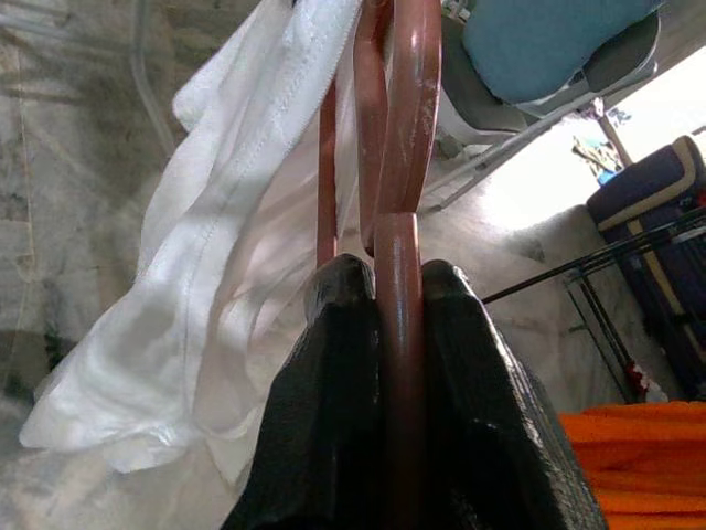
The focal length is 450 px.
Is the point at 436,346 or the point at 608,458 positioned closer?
the point at 436,346

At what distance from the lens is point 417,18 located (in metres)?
0.074

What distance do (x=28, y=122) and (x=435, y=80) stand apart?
98.9 cm

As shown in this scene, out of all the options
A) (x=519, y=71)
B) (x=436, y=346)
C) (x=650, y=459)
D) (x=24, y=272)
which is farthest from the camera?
(x=519, y=71)

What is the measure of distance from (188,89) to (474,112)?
727mm

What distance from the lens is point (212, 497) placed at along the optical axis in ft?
2.394

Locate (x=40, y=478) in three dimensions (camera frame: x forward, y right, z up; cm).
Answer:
(62.7, -43.9, -30.6)

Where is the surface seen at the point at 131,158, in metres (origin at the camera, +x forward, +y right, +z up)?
(0.893, -0.444, 0.205)

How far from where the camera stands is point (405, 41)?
7.4 cm

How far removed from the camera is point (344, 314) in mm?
70

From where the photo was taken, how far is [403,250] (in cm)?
7.6

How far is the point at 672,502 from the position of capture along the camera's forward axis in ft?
1.761

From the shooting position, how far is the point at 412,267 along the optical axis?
2.97 inches

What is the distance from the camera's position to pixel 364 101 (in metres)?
0.107

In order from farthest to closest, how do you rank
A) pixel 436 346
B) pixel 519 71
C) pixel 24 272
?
1. pixel 519 71
2. pixel 24 272
3. pixel 436 346

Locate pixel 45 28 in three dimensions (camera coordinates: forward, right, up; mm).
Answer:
(898, -618, 467)

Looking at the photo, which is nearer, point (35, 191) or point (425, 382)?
point (425, 382)

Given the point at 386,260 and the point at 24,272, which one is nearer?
the point at 386,260

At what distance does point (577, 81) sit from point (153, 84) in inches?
38.19

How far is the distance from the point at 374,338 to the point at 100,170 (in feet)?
3.098

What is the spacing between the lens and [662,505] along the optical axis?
541 millimetres

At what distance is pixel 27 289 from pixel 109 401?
1.763 ft
